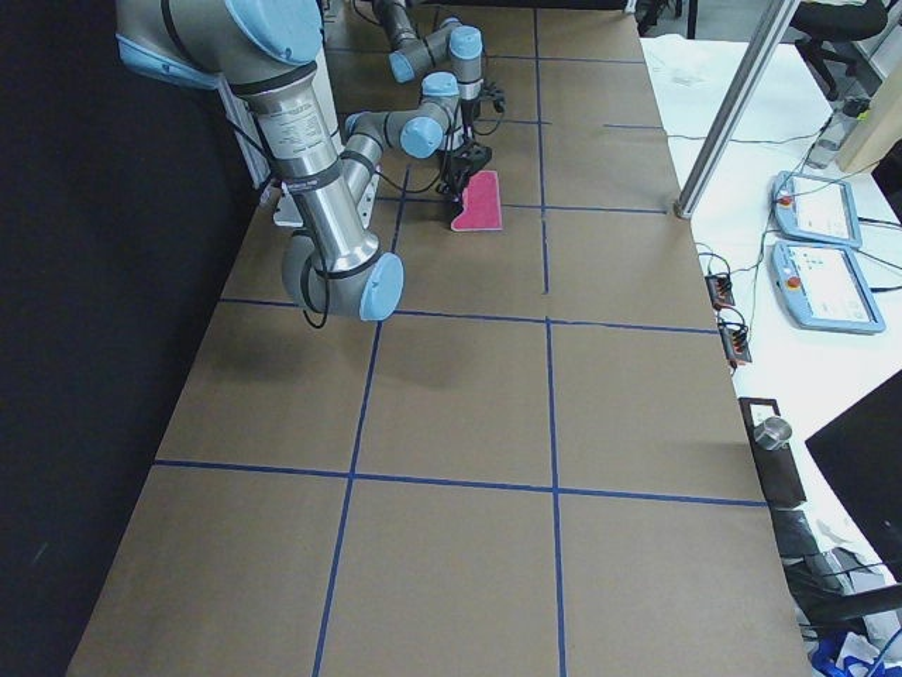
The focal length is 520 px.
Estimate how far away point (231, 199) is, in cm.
152.5
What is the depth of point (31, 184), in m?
0.77
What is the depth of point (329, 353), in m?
1.18
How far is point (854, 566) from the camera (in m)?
1.00
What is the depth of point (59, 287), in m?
0.86
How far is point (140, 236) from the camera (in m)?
1.07
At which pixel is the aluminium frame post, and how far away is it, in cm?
(720, 141), 123.1 cm
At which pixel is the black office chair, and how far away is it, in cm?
(829, 52), 341.8 cm
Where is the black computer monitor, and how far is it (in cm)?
(857, 453), 88.9 cm
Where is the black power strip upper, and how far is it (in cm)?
(719, 285), 137.7 cm
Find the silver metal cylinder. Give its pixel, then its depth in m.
(771, 433), 1.082 m
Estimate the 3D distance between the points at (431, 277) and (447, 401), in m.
0.35
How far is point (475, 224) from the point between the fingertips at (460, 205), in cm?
8.7
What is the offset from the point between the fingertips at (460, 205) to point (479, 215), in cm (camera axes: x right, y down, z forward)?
5.6, 0.6, 8.9
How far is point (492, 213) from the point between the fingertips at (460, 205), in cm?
13.2
